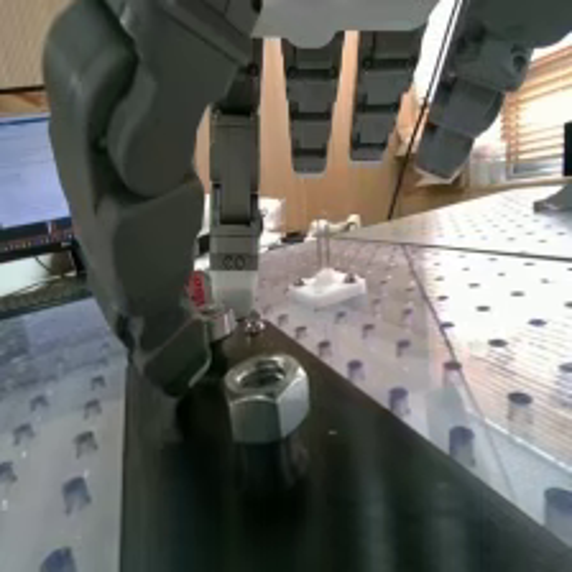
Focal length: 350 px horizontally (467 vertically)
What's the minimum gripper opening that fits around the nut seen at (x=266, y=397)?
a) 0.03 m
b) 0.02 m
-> b
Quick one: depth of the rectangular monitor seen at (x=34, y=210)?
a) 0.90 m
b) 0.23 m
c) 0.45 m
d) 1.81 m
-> a
